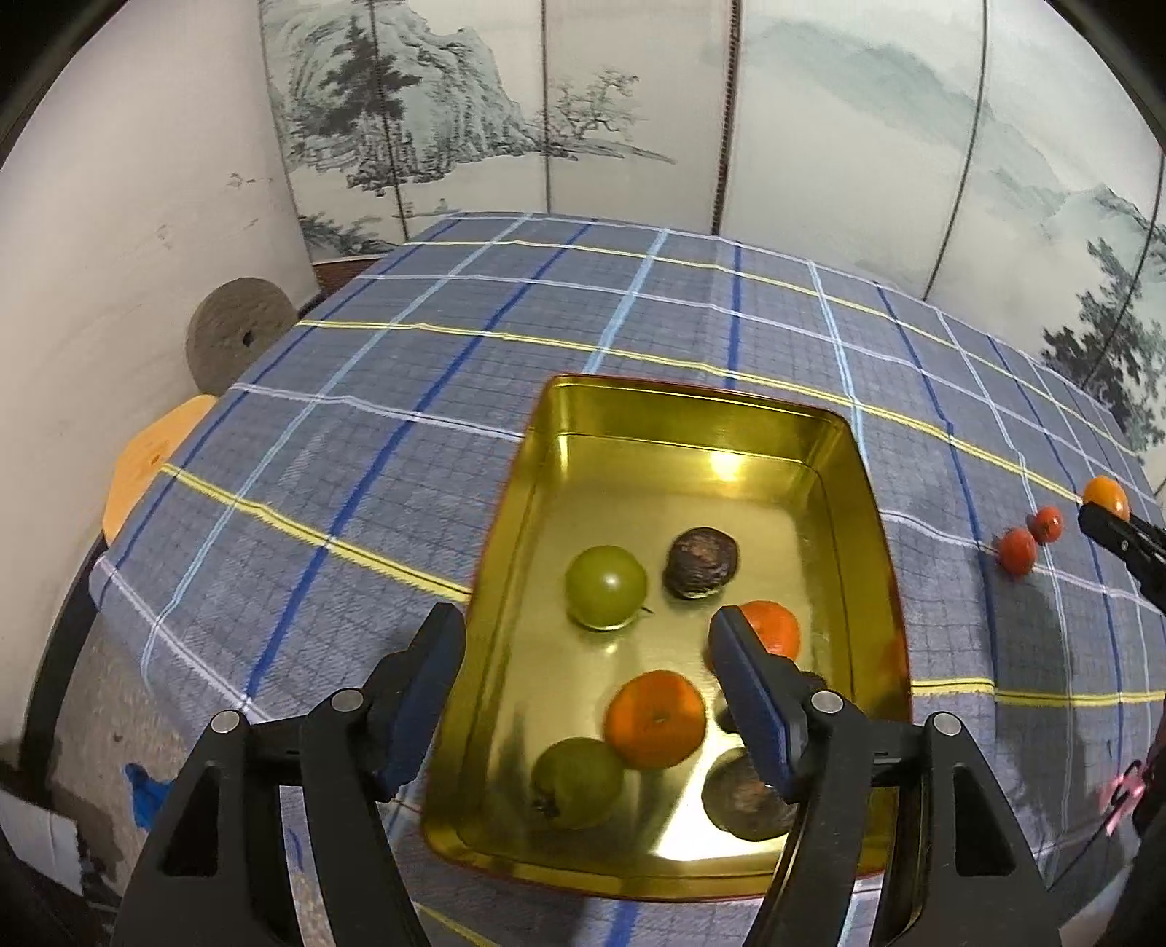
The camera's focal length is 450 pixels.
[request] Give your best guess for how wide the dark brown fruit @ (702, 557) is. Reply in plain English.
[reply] About 3.4 cm.
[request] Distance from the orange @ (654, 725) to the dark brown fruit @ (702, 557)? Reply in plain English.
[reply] Roughly 8.3 cm.
